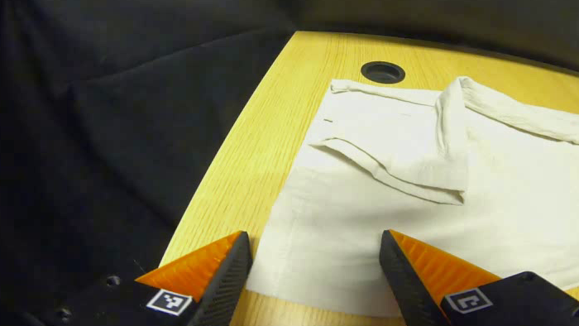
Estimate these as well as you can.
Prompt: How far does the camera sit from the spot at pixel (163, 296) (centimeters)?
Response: about 8cm

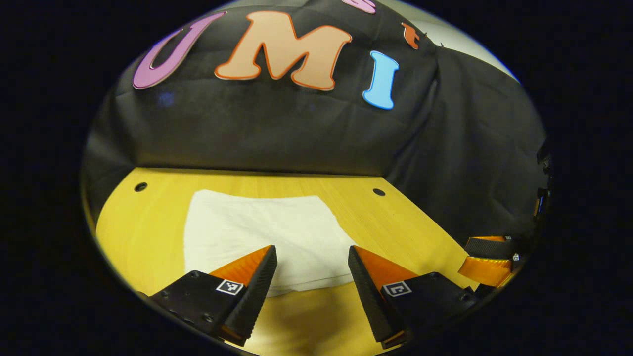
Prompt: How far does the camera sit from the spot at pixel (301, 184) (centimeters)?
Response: about 45cm

